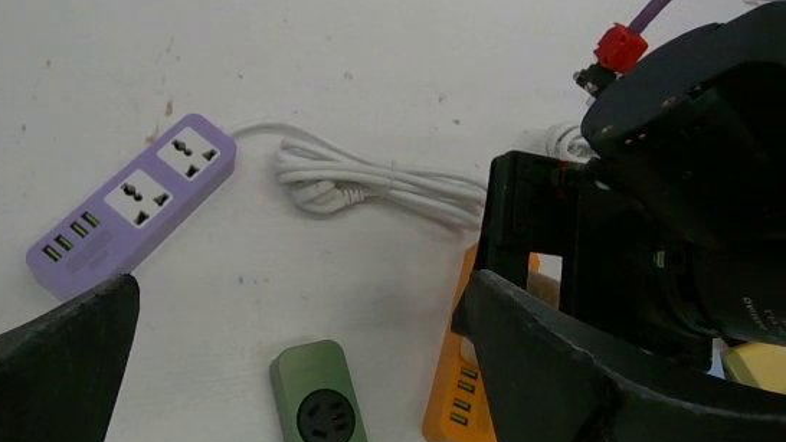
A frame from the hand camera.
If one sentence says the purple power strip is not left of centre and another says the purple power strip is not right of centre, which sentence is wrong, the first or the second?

the first

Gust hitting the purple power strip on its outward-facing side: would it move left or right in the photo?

right

